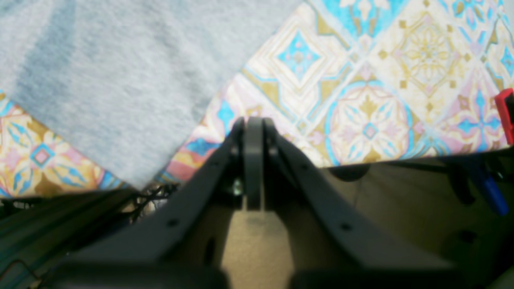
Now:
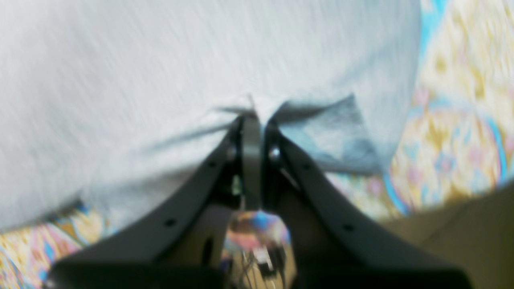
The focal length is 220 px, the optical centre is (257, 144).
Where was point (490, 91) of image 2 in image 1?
[409, 84]
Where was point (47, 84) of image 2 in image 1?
out of view
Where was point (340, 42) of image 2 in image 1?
out of view
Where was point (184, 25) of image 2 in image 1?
out of view
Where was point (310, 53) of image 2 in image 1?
out of view
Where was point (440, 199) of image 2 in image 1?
[361, 159]
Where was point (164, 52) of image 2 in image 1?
out of view
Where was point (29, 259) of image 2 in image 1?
out of view
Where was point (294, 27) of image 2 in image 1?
out of view
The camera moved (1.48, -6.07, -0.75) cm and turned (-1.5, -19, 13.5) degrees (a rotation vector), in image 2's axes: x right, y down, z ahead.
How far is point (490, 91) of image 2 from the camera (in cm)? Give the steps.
In image 1: (409, 84)
Lens distortion: small
Corrected for the turn = (409, 84) rotated by (1.5, 19, -13.5) degrees = (528, -3)
Shift in y = -3 - 91 = -94 px
Pixels from centre = -3 - 144 = -147 px
Depth = (focal length * move down - pixels from centre * move ahead) / shift = (220 * (-6.07) - (-147) * (-0.75)) / (-94) = (-1335.4 - 110.25) / (-94) = -1445.65 / (-94) = 15.4 cm
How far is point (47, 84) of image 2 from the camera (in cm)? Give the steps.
In image 1: out of view, so can't triangulate
Depth by eye: about 19.1 cm
